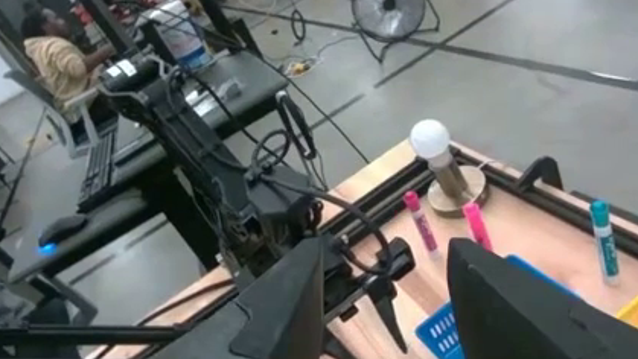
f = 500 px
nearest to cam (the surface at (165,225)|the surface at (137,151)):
surface at (137,151)
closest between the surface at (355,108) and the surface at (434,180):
surface at (434,180)
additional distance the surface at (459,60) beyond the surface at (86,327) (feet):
8
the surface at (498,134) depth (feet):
8
